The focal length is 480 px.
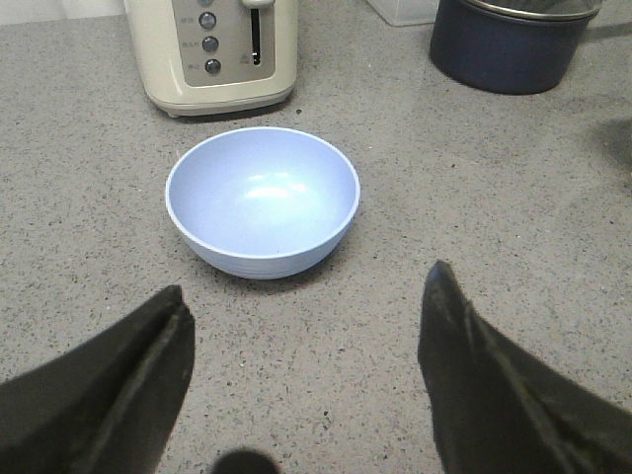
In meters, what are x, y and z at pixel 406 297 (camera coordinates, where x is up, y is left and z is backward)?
(-0.058, -0.063, -0.342)

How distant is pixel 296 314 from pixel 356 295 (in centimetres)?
4.5

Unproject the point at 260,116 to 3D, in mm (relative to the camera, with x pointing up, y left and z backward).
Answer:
(100, 57, -490)

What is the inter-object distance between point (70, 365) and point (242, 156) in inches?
12.53

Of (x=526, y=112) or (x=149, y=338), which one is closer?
(x=149, y=338)

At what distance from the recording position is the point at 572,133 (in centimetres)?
48.8

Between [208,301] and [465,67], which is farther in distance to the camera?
[465,67]

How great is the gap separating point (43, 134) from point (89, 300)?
8.16 inches

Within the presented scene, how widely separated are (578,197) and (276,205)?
0.854 ft

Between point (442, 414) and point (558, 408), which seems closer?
point (558, 408)

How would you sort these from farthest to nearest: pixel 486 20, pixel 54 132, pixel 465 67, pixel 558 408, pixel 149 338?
pixel 465 67
pixel 486 20
pixel 54 132
pixel 149 338
pixel 558 408

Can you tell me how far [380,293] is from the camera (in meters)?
0.34

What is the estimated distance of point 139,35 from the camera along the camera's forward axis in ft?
1.36

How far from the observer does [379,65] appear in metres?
0.57

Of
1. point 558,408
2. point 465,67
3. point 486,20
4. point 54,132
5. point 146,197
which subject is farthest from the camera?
point 465,67

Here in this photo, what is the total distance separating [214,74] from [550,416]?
0.42 m

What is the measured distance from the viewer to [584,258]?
0.37 m

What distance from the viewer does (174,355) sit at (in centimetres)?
9.9

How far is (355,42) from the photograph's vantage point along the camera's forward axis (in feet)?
2.00

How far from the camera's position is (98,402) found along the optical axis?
7.3cm

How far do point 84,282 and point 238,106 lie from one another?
8.49 inches

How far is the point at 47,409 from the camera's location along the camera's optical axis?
6.5cm

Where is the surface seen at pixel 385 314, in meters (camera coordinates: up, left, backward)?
(-0.068, -0.047, -0.332)
